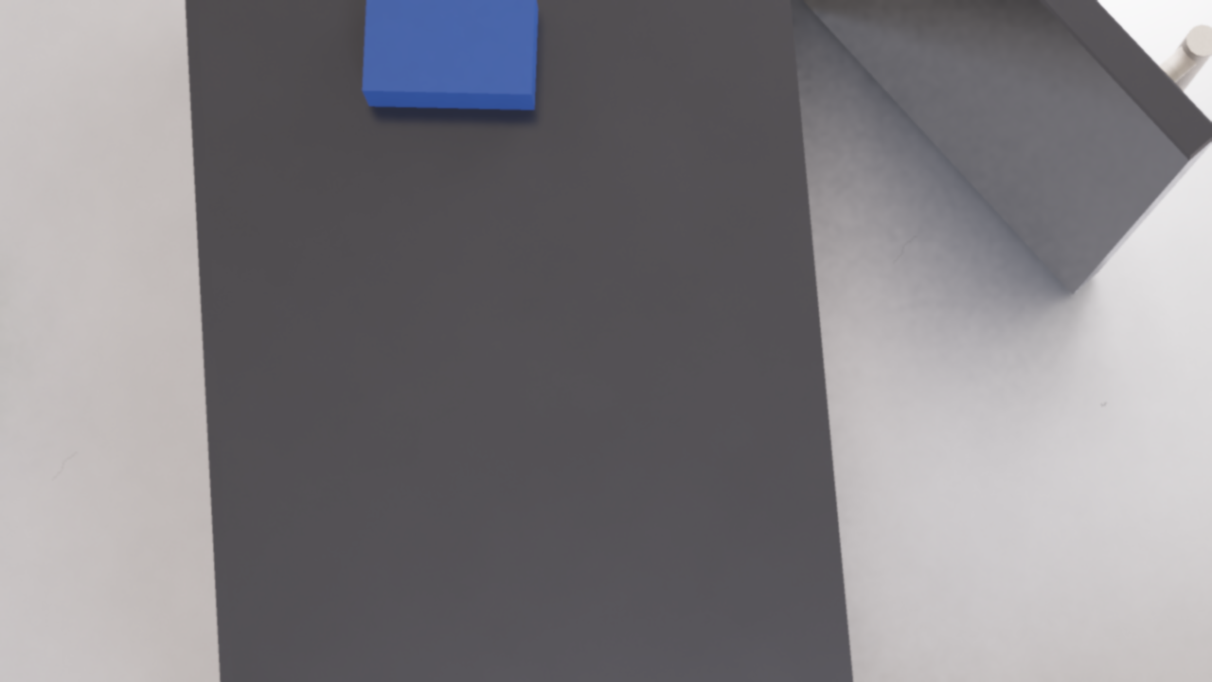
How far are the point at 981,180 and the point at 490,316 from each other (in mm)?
298

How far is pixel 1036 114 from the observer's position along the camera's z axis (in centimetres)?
90.0

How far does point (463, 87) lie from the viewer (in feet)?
2.595

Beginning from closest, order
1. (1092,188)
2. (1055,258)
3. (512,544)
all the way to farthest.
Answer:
(512,544)
(1092,188)
(1055,258)

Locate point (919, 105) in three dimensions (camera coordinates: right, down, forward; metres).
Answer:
(0.126, -0.094, 1.020)

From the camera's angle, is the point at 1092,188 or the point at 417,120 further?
the point at 1092,188

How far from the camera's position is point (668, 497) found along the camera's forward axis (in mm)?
788

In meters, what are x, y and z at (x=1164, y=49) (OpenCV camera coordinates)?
(0.231, -0.120, 1.051)

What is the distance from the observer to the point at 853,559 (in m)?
1.019

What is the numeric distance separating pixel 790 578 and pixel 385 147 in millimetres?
187

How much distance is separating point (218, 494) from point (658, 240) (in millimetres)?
159

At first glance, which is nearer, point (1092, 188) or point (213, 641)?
point (1092, 188)

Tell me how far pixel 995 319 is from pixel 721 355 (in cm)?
26.9

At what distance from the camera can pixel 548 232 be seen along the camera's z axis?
80.2cm

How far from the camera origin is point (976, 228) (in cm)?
104.0

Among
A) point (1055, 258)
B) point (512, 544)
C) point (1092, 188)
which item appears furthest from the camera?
point (1055, 258)

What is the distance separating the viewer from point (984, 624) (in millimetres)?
1014

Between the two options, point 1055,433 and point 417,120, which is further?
point 1055,433

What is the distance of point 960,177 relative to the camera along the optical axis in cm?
104.4

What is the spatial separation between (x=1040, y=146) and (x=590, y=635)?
0.885 feet

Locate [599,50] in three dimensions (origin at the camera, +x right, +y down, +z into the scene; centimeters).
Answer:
(-0.2, -9.3, 81.1)

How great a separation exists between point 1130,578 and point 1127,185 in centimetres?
20.9

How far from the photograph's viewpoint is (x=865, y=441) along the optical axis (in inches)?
40.43
